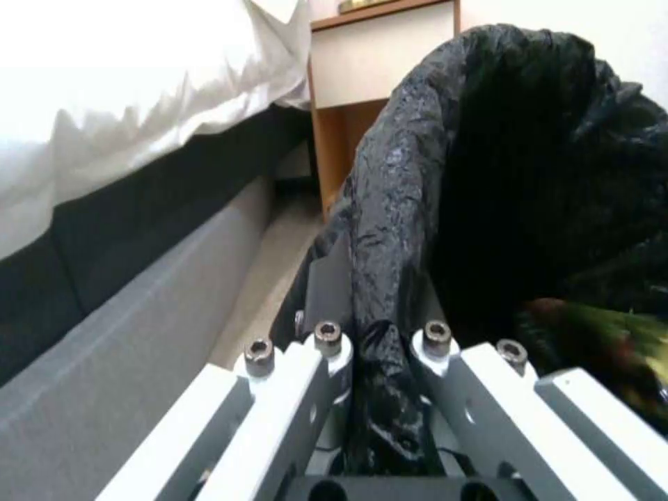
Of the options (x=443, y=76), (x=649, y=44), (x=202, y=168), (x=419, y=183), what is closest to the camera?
(x=419, y=183)

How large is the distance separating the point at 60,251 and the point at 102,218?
0.192 ft

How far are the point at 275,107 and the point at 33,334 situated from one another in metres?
0.660

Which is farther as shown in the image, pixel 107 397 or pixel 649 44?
pixel 649 44

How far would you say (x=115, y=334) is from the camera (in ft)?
1.363

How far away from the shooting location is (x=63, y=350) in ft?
1.229

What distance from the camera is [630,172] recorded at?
0.175 meters

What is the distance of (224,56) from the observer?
58.1 centimetres

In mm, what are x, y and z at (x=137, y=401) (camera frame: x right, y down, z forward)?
(-264, 149, 447)

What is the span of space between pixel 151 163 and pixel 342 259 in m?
0.475

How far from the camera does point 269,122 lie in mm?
854

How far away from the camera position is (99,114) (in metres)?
0.362

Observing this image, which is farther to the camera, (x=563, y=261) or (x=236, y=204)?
(x=236, y=204)

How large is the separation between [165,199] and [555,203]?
0.519 metres

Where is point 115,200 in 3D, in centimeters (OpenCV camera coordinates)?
(-28.8, -5.0, 43.9)

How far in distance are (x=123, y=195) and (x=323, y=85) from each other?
583 millimetres

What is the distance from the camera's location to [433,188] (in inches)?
4.67

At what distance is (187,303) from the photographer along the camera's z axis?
1.838 feet

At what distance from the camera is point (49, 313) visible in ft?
1.214

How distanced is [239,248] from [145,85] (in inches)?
15.48

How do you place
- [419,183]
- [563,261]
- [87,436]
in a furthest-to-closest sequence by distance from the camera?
[87,436]
[563,261]
[419,183]

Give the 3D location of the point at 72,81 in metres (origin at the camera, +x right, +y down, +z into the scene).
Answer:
(-0.263, -0.127, 0.335)

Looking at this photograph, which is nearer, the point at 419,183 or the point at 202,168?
the point at 419,183
